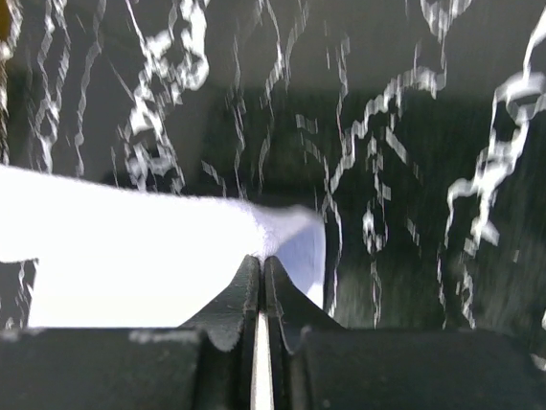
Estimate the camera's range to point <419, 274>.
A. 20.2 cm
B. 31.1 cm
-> A
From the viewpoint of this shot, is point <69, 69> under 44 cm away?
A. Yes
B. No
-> A
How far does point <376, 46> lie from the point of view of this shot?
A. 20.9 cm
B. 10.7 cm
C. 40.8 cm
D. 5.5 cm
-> A
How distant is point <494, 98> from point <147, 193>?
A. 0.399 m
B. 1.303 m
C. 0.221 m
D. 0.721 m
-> C
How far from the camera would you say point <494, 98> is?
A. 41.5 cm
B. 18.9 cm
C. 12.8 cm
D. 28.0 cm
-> B
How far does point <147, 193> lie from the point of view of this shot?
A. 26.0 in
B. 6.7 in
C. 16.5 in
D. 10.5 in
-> D
